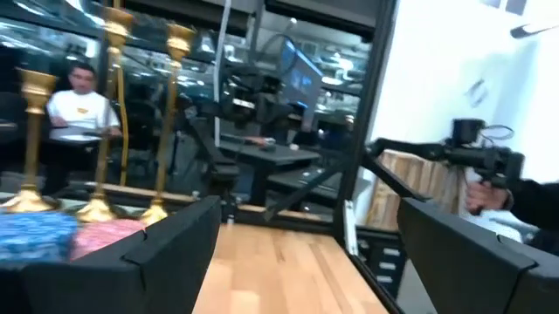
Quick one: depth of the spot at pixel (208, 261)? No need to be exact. Close to 9 centimeters.
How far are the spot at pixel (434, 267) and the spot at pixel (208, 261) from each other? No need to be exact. That's roughly 7 centimeters.
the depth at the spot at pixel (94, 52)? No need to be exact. Estimated at 312 centimeters.
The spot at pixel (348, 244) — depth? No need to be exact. It's about 75 centimeters away.
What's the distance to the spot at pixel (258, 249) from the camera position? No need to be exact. Around 66 centimeters.
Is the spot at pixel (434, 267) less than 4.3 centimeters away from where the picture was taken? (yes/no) no
